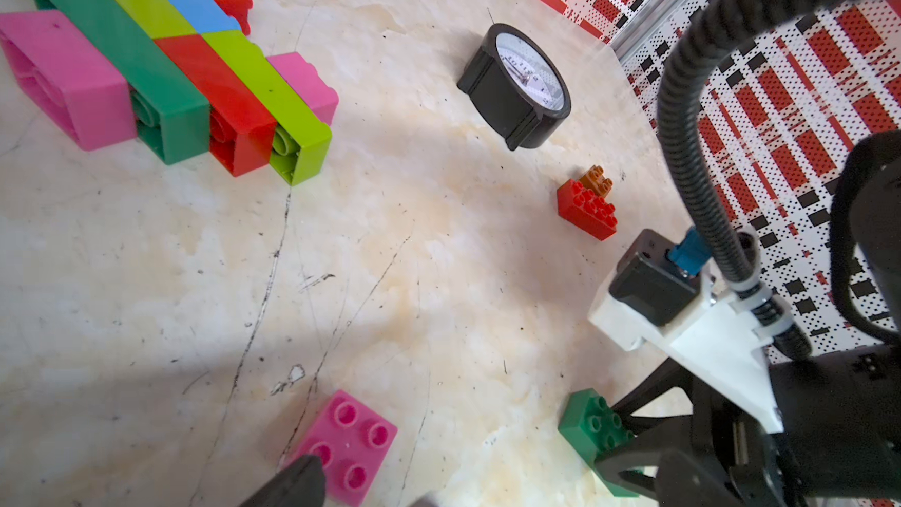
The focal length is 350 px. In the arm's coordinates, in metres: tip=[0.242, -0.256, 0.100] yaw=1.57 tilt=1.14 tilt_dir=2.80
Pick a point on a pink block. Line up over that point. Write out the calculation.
Pink block: pixel (350, 438)
Going straight down, the gripper lands at: (372, 486)
Error right in the picture ≈ -0.019 m
Error up in the picture ≈ 0.016 m
Picture right, in the arm's axes = (cos(yaw), sin(yaw)) = (cos(1.57), sin(1.57)) = (0.001, 1.000)
Picture up, in the arm's axes = (-sin(yaw), cos(yaw)) = (-1.000, 0.001)
Move = error right * picture right + error up * picture up = -0.019 * (0.001, 1.000) + 0.016 * (-1.000, 0.001) = (-0.016, -0.019) m
New position = tip + move = (0.242, -0.256) + (-0.016, -0.019) = (0.226, -0.275) m
Distance to move = sqrt((-0.016)^2 + (-0.019)^2) = 0.025 m
Lined up before moving (within 0.02 m)? 0.025 >= 0.02, so no
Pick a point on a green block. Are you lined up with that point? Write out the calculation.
Green block: pixel (169, 102)
Going straight down, the gripper lands at: (372, 486)
Error right in the picture ≈ -0.118 m
Error up in the picture ≈ 0.123 m
Picture right, in the arm's axes = (cos(yaw), sin(yaw)) = (cos(1.57), sin(1.57)) = (0.001, 1.000)
Picture up, in the arm's axes = (-sin(yaw), cos(yaw)) = (-1.000, 0.001)
Move = error right * picture right + error up * picture up = -0.118 * (0.001, 1.000) + 0.123 * (-1.000, 0.001) = (-0.123, -0.118) m
New position = tip + move = (0.242, -0.256) + (-0.123, -0.118) = (0.119, -0.374) m
Distance to move = sqrt((-0.123)^2 + (-0.118)^2) = 0.170 m
Lined up (within 0.02 m)? 0.170 >= 0.02, so no
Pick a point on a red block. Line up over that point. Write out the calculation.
Red block: pixel (583, 209)
Going straight down, the gripper lands at: (372, 486)
Error right in the picture ≈ 0.160 m
Error up in the picture ≈ 0.219 m
Picture right, in the arm's axes = (cos(yaw), sin(yaw)) = (cos(1.57), sin(1.57)) = (0.001, 1.000)
Picture up, in the arm's axes = (-sin(yaw), cos(yaw)) = (-1.000, 0.001)
Move = error right * picture right + error up * picture up = 0.160 * (0.001, 1.000) + 0.219 * (-1.000, 0.001) = (-0.219, 0.160) m
New position = tip + move = (0.242, -0.256) + (-0.219, 0.160) = (0.023, -0.096) m
Distance to move = sqrt((-0.219)^2 + 0.160^2) = 0.271 m
Lined up before moving (within 0.02 m)? 0.271 >= 0.02, so no
